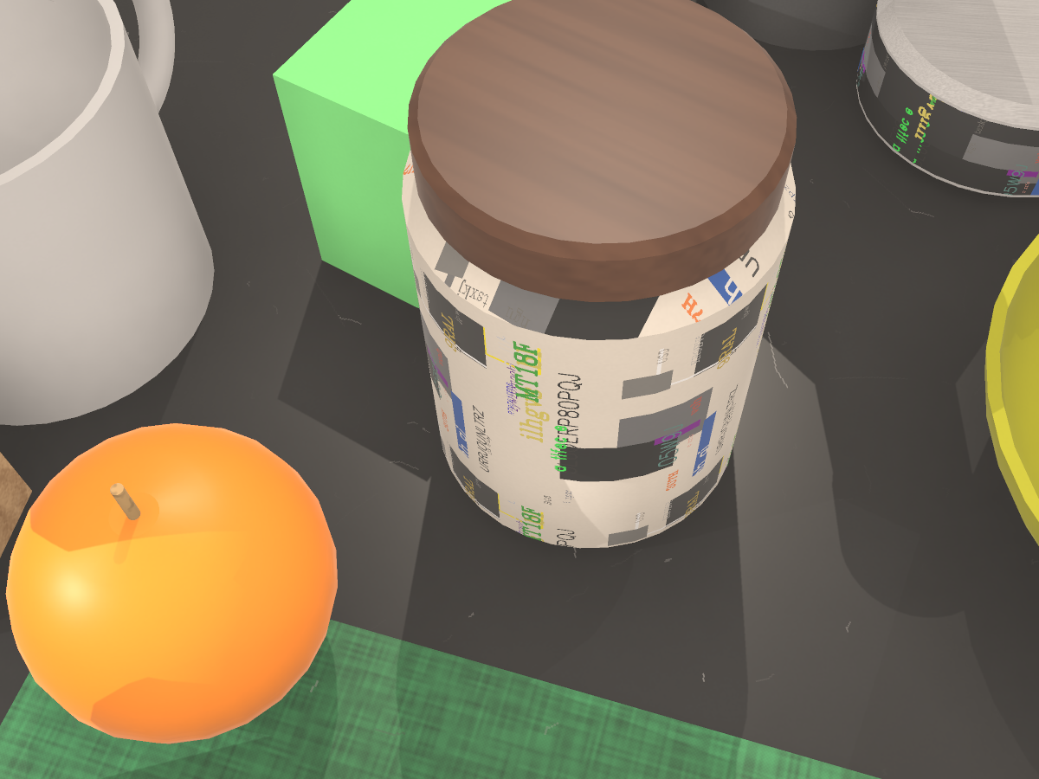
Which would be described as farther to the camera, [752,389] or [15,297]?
[752,389]

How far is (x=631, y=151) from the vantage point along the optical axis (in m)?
0.195

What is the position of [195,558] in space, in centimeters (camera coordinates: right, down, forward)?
(-6.1, 3.2, 21.2)

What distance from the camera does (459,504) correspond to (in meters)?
0.283

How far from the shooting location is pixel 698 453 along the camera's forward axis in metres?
0.246

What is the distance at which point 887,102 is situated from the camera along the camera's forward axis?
1.093ft

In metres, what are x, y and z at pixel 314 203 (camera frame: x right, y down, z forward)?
(-0.055, -0.050, 0.305)

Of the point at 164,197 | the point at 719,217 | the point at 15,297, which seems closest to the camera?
the point at 719,217

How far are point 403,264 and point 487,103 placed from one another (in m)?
0.105

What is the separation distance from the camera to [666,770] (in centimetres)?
24.6

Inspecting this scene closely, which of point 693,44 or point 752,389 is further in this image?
point 752,389

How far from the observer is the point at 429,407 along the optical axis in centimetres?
29.9

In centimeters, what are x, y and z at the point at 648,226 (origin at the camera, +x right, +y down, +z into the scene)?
(2.1, -2.7, 18.6)

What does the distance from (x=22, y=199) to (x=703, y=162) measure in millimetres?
145

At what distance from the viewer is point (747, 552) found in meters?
0.274

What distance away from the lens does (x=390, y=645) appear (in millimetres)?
263

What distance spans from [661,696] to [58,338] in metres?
0.167

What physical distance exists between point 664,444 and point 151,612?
0.345ft

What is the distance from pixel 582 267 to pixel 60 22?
18.2 centimetres

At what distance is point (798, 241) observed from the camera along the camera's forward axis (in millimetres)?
327

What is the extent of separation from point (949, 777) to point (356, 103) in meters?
0.200

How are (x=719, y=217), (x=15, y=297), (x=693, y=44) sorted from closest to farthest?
(x=719, y=217) → (x=693, y=44) → (x=15, y=297)
